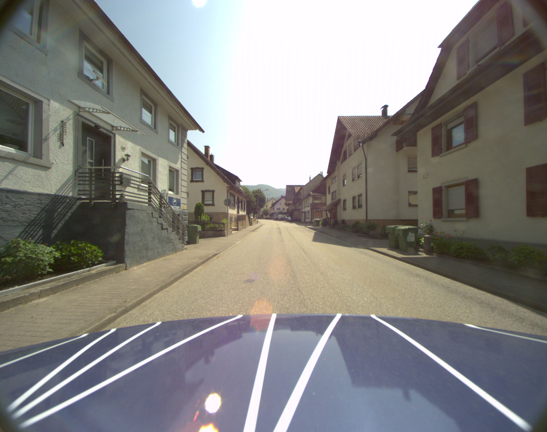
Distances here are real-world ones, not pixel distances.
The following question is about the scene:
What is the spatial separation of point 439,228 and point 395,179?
8.25 metres

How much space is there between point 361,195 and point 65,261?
18.7m

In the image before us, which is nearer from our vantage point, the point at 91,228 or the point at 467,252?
the point at 91,228

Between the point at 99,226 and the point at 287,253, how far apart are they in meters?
6.40

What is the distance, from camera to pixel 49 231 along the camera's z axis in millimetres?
4556

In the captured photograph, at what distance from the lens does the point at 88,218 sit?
16.9 ft

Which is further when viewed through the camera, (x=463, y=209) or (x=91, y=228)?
(x=463, y=209)

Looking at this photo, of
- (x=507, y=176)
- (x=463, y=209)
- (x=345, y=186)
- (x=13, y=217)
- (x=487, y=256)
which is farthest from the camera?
(x=345, y=186)

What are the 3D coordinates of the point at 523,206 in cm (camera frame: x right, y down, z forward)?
(765, -36, 591)

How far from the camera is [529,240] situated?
5791 mm

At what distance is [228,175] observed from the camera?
80.4ft

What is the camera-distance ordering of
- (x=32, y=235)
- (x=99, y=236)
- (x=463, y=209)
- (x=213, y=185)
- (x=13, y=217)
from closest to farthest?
(x=13, y=217)
(x=32, y=235)
(x=99, y=236)
(x=463, y=209)
(x=213, y=185)

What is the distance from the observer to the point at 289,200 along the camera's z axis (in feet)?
250

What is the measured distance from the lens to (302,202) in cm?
5360

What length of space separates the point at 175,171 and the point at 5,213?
6847 millimetres

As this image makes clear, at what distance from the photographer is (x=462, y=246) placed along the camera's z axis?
6.60 meters

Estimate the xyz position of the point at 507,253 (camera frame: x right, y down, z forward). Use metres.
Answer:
(7.59, 1.13, 6.25)

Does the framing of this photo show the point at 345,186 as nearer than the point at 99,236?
No

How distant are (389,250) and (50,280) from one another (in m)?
11.4

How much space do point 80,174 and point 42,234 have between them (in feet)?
6.34

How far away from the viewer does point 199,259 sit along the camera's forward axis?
738 centimetres

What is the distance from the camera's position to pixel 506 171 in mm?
6365

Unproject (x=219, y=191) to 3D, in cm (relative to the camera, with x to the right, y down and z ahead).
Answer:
(-576, -281, 1994)
